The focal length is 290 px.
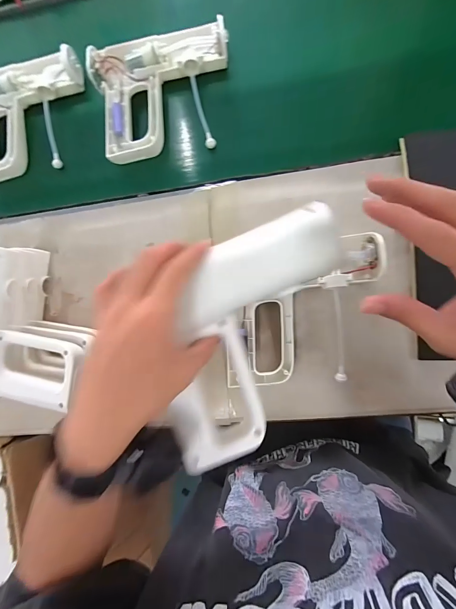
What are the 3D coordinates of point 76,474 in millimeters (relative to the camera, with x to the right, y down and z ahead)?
(-105, 117, 198)

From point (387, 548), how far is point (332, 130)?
1151 millimetres

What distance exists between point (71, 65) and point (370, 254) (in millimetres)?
543

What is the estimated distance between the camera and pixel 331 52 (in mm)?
878

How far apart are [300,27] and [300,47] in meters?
0.047

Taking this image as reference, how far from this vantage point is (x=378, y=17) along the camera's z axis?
75.9cm

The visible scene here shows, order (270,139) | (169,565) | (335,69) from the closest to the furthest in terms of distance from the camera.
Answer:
1. (169,565)
2. (335,69)
3. (270,139)

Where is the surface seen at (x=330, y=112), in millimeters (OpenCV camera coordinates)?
(354, -661, 987)

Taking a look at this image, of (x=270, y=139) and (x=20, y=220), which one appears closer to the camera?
(x=20, y=220)

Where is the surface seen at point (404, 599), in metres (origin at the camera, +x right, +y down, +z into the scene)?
(0.116, 0.195, 0.190)

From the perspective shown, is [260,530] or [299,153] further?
[299,153]

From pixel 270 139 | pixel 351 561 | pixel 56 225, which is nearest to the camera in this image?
pixel 351 561

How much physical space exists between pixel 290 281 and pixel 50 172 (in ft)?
1.575

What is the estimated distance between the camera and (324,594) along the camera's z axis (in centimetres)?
21.0

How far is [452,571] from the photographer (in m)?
0.204

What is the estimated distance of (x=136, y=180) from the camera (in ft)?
1.647

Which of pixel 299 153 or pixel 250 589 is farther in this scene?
pixel 299 153

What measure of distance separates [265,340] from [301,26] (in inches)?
40.29

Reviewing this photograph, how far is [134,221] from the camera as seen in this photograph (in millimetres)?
434

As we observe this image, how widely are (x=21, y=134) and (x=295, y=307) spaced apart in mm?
530

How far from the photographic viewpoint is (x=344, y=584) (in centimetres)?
21.0

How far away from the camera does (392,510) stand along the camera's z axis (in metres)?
0.270

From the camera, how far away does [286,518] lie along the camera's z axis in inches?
11.64
